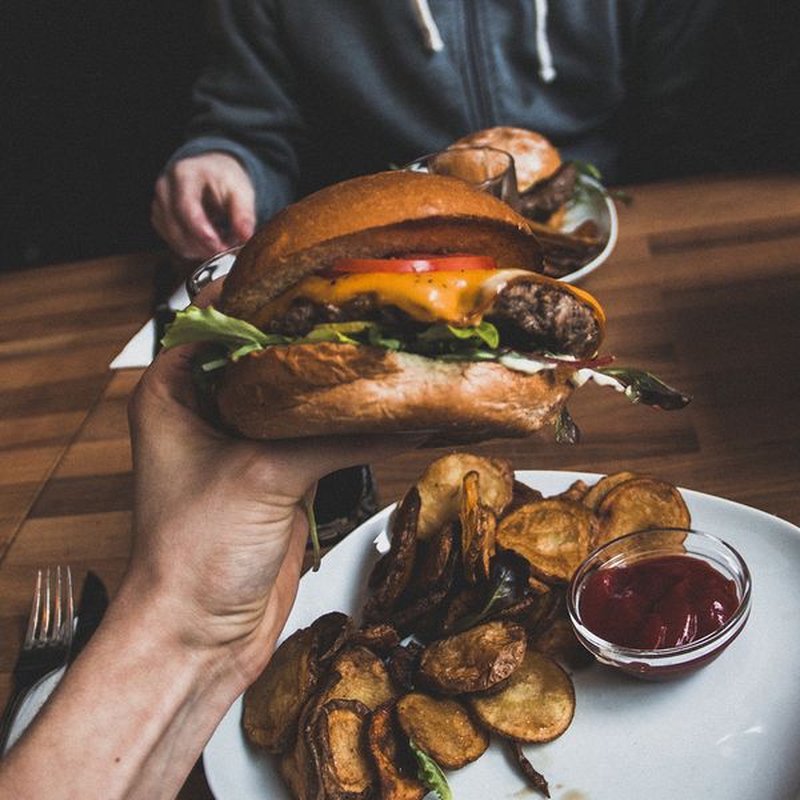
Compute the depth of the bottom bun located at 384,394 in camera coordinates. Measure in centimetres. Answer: approximately 40.1 cm
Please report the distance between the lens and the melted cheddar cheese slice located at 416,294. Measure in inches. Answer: approximately 15.8 in
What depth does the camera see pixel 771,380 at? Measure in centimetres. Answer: approximately 55.8 cm
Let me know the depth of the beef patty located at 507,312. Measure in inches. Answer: approximately 16.1 in
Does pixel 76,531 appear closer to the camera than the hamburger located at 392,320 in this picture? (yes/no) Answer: no
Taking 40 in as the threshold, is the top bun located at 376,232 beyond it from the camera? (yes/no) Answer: no
